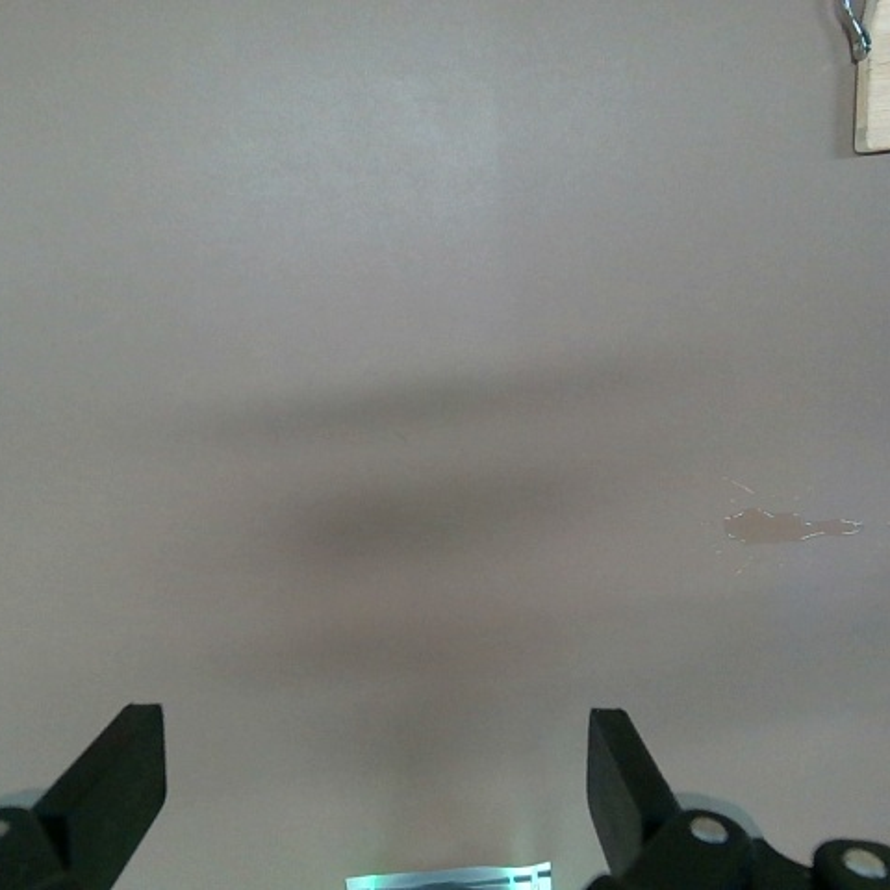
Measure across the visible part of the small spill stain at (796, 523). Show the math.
True span ≈ 10.5 cm
Edges: (726, 527), (853, 521)
Span in pixels = √((853 − 726)² + (527 − 521)²) = 127 px
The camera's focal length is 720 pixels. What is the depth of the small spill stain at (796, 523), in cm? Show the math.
Depth = focal length × true span ÷ span in pixels = 720 × 10.5 ÷ 127 = 59.5 cm
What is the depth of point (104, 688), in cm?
61.5
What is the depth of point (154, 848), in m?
0.666
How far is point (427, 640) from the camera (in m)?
0.606
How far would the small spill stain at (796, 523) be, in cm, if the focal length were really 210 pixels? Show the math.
Depth = focal length × true span ÷ span in pixels = 210 × 10.5 ÷ 127 = 17.4 cm
